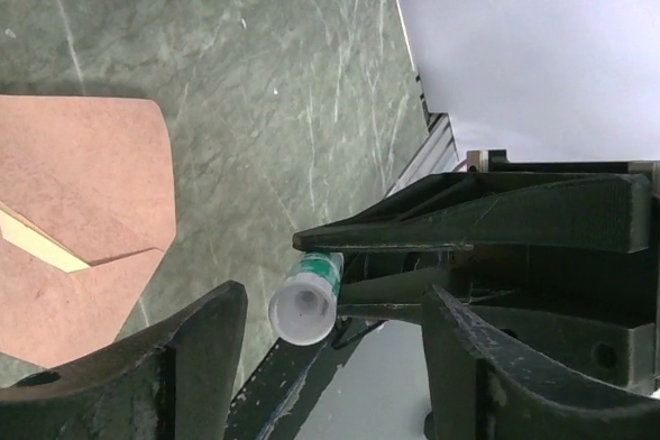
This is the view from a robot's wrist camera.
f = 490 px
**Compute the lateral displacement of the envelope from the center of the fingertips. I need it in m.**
left by 0.200

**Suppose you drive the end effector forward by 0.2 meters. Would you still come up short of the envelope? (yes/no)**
no

